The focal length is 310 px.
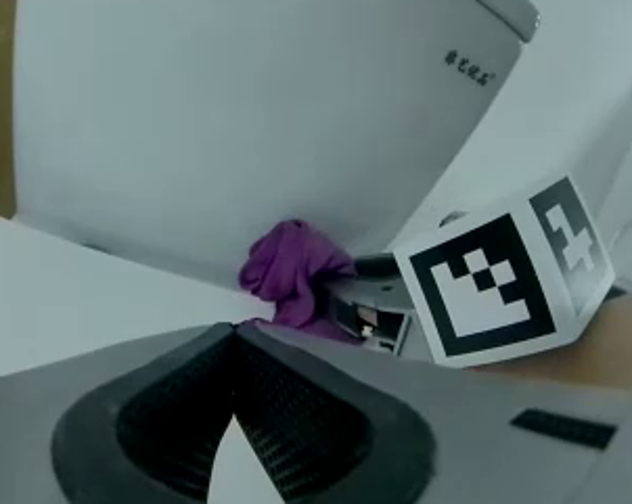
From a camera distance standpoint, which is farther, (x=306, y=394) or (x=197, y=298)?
(x=197, y=298)

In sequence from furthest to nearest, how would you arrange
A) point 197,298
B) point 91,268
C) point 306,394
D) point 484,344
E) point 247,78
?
point 197,298, point 91,268, point 247,78, point 484,344, point 306,394

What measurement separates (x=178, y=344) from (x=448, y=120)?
0.751ft

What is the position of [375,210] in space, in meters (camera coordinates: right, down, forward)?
(0.052, -0.035, 0.277)

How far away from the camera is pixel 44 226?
0.227m

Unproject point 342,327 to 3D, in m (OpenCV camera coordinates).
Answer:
(0.019, 0.052, 0.229)

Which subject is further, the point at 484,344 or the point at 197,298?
the point at 197,298

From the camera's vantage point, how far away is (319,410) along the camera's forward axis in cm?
8.3

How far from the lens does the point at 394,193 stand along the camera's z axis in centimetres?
26.7

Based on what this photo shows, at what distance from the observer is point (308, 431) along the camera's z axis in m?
0.087

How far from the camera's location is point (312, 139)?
0.214 metres

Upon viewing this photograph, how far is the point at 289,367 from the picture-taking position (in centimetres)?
9.0

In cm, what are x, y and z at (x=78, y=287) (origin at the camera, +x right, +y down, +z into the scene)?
(-16.4, 3.4, 18.8)

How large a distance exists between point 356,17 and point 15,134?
26.8 centimetres

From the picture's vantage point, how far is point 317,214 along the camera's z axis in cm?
26.8

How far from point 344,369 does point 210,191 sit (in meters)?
0.182

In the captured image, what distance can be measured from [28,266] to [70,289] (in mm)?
36

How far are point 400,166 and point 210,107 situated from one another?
15.2cm

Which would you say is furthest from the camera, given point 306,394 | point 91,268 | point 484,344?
point 91,268

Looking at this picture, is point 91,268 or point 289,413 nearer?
point 289,413

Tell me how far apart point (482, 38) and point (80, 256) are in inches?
12.94

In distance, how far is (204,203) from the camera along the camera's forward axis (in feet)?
0.782

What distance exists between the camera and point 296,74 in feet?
0.579
